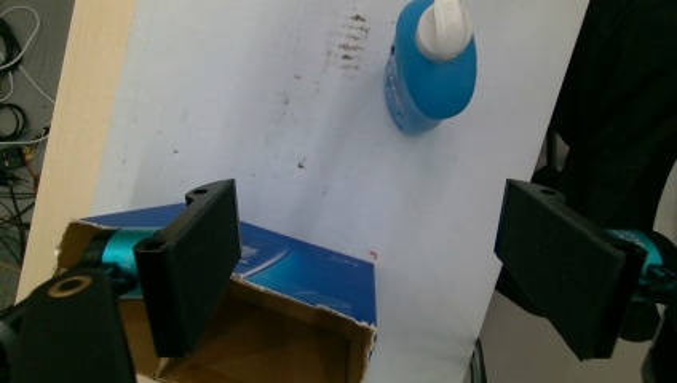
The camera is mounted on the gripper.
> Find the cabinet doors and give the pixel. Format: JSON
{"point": null}
